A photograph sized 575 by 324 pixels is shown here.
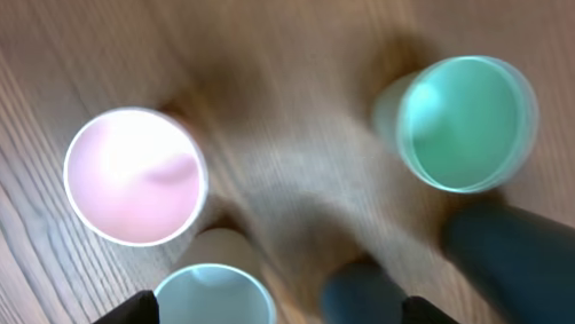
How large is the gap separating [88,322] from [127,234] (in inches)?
5.95

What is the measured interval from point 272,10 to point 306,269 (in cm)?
20.5

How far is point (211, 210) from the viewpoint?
0.294 m

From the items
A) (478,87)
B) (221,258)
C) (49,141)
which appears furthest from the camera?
(49,141)

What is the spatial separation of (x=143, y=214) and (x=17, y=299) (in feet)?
0.518

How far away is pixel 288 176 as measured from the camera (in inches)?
11.58

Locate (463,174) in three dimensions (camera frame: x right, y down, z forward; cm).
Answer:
(11.4, 0.8, 24.1)

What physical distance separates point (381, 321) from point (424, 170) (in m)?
0.106

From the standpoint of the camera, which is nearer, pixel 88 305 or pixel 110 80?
pixel 110 80

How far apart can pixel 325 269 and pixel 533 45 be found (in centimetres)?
24.2

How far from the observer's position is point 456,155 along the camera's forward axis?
0.865 feet

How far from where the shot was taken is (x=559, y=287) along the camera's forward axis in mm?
199

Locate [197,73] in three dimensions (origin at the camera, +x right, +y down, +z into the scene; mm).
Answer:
(-65, -64, 271)

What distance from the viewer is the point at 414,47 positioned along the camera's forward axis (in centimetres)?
28.2

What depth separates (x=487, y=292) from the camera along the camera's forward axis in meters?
0.259

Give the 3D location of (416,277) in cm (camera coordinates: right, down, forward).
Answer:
(11.4, 10.2, 32.5)

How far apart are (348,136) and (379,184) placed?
4.8 centimetres

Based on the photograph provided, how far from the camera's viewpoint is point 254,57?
273mm

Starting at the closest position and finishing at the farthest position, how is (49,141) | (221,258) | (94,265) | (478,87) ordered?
(221,258) → (478,87) → (49,141) → (94,265)

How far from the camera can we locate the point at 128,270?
29.8cm

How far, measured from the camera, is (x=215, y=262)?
0.218 meters

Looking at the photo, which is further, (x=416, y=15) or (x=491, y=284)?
(x=416, y=15)

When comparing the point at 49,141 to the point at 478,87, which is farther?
the point at 49,141
